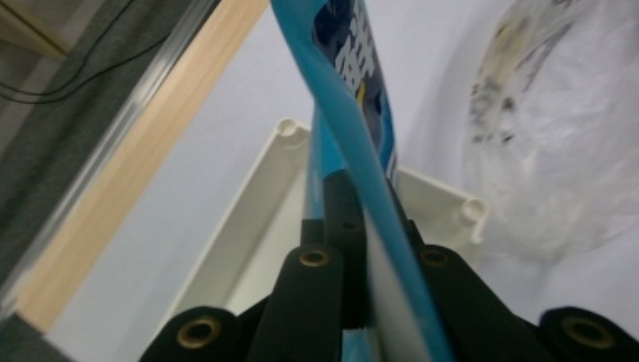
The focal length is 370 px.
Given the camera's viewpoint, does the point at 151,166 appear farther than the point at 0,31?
No

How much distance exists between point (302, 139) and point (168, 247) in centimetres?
19.0

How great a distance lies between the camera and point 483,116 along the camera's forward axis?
34.8 centimetres

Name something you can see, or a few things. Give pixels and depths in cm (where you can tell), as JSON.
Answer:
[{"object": "tray", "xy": [252, 218], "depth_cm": 34.8}, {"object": "pouch", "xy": [358, 118]}]

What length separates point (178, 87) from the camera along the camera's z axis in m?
0.47

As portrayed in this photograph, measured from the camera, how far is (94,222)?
43.0 cm

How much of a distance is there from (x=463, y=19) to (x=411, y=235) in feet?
1.42

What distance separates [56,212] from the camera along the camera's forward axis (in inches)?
45.57

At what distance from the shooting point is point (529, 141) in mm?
375

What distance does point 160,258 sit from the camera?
38.9 centimetres

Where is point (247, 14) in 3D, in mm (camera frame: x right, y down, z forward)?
(-98, -228, 492)

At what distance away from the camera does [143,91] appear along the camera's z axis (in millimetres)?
1263

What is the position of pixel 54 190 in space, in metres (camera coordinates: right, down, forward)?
(-0.867, 0.030, 1.181)

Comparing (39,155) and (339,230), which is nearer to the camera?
(339,230)

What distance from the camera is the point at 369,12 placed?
1.475 feet

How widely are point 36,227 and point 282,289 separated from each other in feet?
4.63

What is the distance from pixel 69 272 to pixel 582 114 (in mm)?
590

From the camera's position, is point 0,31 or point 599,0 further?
point 0,31
